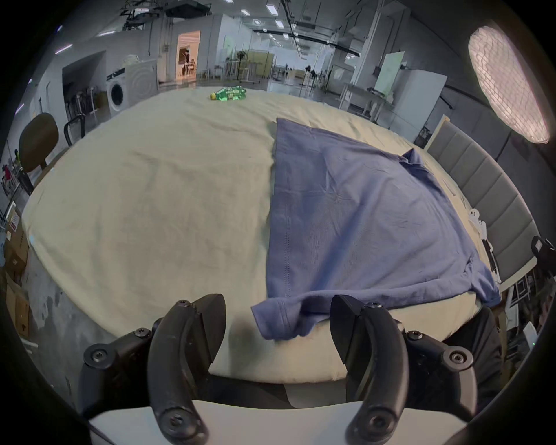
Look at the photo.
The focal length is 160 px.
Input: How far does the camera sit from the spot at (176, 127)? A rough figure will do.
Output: 30 cm.
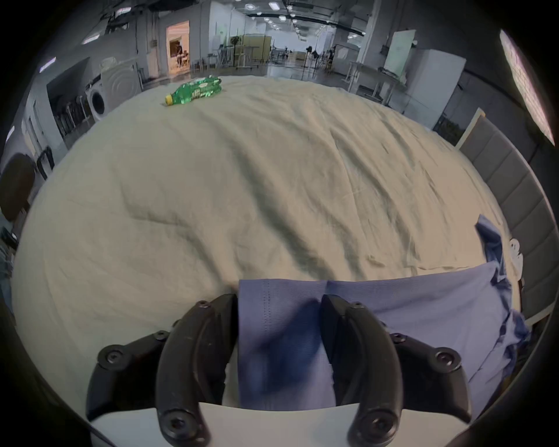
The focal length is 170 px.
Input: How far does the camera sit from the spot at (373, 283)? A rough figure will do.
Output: 13 cm.
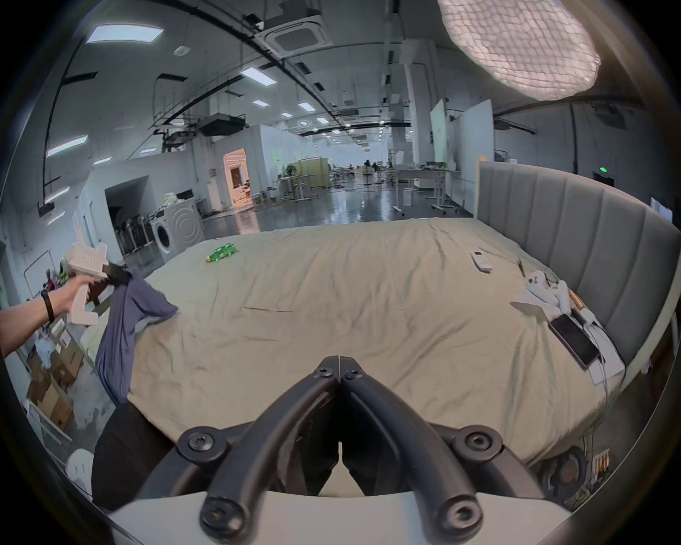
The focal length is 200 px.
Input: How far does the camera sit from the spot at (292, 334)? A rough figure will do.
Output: 42 cm.
